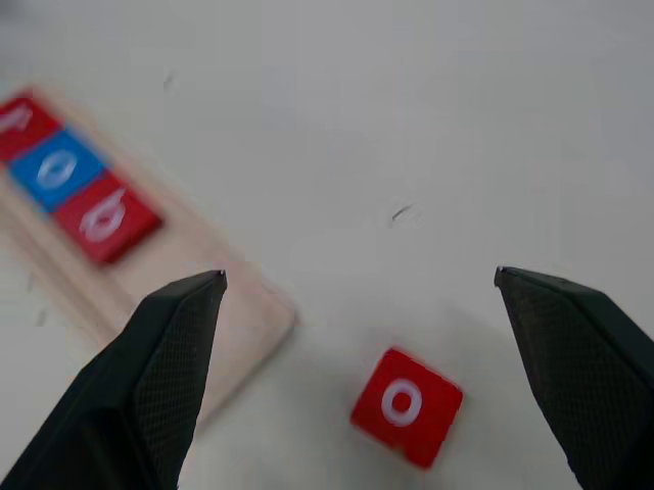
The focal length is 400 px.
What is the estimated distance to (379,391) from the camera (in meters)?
0.137

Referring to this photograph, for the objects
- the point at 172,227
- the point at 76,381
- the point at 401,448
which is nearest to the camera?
the point at 76,381

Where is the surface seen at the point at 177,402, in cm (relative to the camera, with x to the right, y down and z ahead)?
(-2.6, 2.9, 7.4)

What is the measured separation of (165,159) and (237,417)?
11.8 cm

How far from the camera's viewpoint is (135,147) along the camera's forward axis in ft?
0.621

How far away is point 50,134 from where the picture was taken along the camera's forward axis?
18.9cm

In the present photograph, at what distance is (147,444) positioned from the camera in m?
0.062

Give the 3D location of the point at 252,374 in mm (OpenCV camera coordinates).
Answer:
(-25, 47, 148)

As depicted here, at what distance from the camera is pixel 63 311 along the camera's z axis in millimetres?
162

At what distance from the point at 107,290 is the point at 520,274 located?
0.499 ft

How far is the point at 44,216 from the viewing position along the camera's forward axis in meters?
0.178

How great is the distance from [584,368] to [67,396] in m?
0.083

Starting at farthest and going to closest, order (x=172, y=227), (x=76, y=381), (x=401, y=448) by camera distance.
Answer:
(x=172, y=227) > (x=401, y=448) > (x=76, y=381)

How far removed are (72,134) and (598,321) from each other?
0.702ft

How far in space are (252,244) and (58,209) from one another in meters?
0.085

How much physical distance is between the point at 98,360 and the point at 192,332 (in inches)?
0.77

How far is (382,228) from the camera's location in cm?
17.2

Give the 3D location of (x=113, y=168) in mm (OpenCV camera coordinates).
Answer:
(-94, -35, 182)

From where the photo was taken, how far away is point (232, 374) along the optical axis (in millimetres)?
149

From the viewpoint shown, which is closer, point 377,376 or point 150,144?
point 377,376

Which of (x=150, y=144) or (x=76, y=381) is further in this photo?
(x=150, y=144)

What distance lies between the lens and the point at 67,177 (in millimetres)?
178
